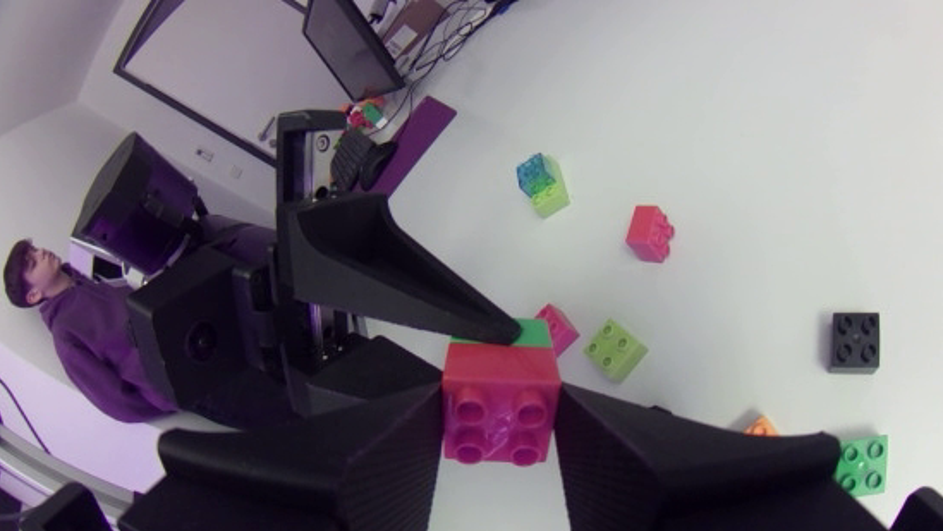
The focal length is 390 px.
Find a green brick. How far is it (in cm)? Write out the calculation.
Location: (614, 351)
Edge pixels: (599, 368), (630, 333)
Apparent span = sqrt((630 - 599)**2 + (368 - 333)**2) = 47 px
Physical span ~ 3.1 cm
Depth = focal length * physical span / apparent span = 390 * 3.1 / 47 = 25.7 cm
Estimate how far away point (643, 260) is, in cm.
28.6
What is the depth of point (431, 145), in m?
0.67
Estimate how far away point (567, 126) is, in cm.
42.4
